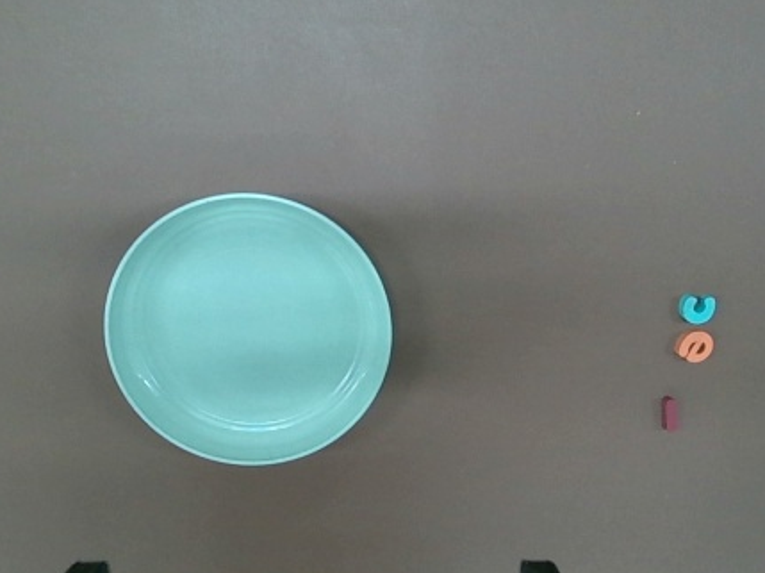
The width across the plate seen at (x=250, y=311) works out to 20 centimetres.
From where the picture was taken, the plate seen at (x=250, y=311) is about 50 centimetres away.
